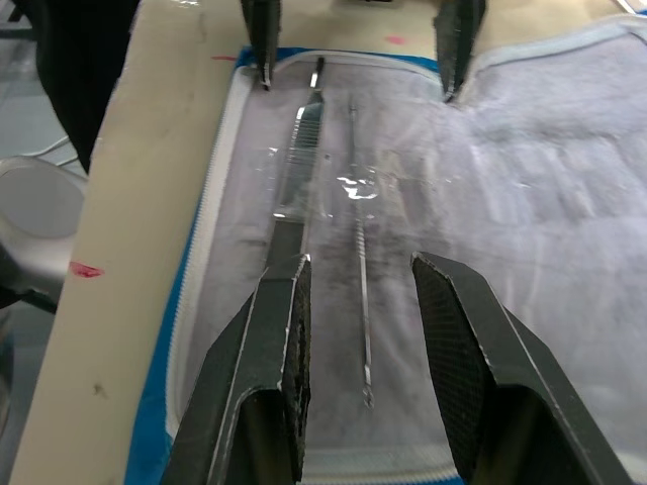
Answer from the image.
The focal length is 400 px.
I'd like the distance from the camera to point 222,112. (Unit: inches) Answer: 6.2 inches
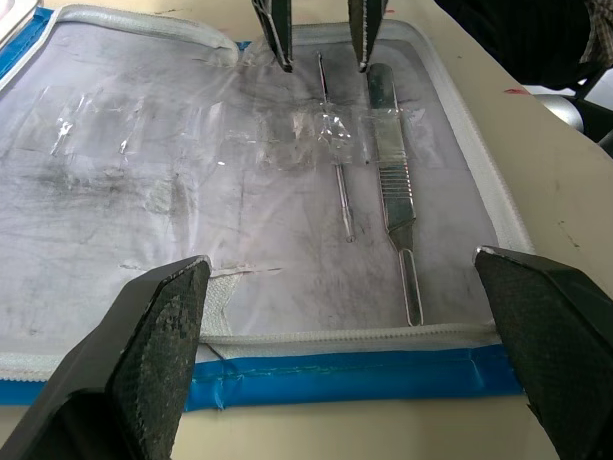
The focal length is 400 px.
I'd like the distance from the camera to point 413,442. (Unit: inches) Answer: 3.2 inches
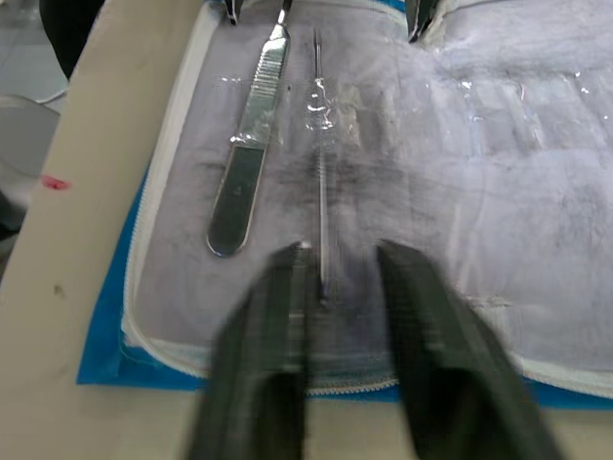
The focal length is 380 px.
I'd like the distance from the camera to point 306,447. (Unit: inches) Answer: 3.1 inches
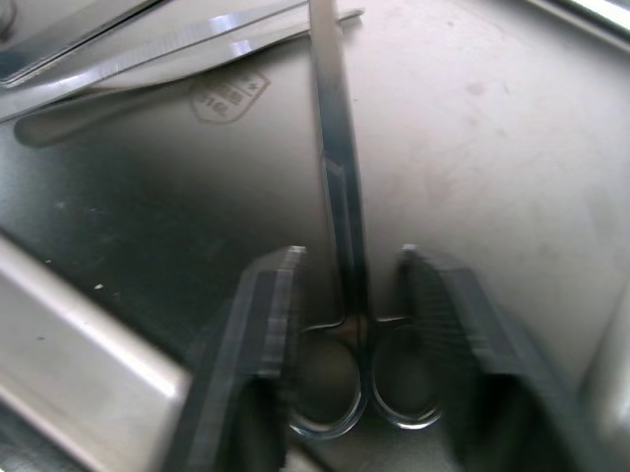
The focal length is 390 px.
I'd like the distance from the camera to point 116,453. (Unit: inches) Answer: 3.5 inches
